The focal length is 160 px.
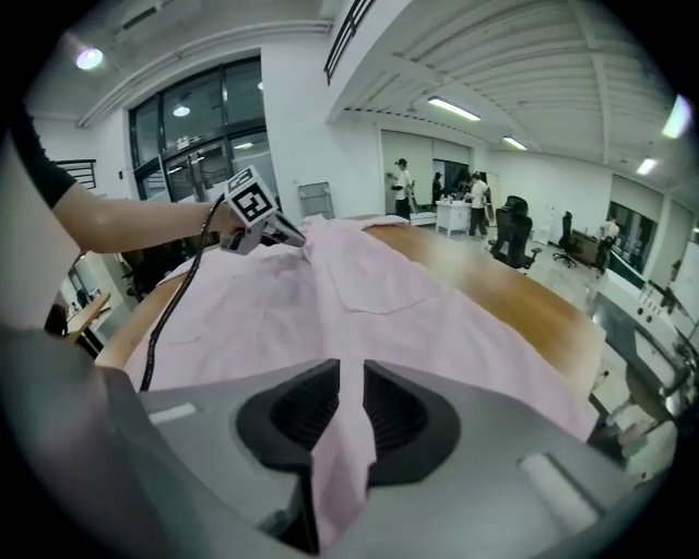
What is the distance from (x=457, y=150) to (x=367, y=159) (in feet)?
10.470

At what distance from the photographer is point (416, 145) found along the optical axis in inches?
135.25

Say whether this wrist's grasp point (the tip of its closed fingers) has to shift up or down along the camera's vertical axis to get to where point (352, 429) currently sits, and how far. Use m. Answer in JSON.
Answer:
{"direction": "down", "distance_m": 0.062}

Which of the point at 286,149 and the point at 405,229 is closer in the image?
the point at 405,229

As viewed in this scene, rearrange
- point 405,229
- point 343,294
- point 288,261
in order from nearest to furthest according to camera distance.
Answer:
point 343,294 < point 288,261 < point 405,229

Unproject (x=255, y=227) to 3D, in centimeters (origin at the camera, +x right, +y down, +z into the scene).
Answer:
(-17.6, -9.6, 27.1)

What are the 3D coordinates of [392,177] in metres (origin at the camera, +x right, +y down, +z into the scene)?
(1.040, -2.555, 3.655)

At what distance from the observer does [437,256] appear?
357mm

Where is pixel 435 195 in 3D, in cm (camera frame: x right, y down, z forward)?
(247.7, -246.8, 422.9)

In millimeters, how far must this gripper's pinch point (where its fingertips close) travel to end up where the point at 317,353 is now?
69

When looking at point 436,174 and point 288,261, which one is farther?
point 436,174

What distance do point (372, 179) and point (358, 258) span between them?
388.7 cm

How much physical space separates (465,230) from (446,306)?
4822 mm

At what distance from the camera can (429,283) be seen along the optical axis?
242 mm

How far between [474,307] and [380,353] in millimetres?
142

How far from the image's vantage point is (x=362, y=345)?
0.554 feet

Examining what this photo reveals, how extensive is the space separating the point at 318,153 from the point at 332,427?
392.6 cm

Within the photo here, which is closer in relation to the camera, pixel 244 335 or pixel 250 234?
pixel 244 335

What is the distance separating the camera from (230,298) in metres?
0.263

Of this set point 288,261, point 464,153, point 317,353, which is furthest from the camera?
point 464,153

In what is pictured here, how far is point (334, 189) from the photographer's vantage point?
3.314 metres

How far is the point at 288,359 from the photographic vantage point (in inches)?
6.26

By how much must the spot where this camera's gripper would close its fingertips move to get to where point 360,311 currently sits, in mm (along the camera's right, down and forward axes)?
(20, -11, 106)

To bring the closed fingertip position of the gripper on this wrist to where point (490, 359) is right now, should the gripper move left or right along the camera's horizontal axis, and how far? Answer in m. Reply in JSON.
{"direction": "right", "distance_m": 0.148}

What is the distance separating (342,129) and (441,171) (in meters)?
3.094

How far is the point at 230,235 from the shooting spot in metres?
0.281

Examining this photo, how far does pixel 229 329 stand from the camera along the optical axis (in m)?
0.198
